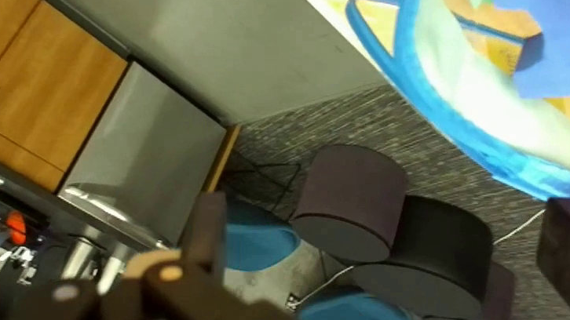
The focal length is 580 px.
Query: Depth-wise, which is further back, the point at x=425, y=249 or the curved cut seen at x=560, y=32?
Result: The farther one is the point at x=425, y=249.
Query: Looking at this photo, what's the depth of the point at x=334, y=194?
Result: Depth: 2.35 metres.
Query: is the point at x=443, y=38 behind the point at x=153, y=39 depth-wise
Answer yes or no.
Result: No.
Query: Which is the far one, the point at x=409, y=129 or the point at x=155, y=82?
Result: The point at x=155, y=82, I'd say.
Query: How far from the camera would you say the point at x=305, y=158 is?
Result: Approximately 2.73 metres.
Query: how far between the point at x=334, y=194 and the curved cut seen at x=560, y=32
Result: Roughly 2.09 metres in a straight line.
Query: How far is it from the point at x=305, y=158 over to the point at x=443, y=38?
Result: I'd say 2.45 metres.
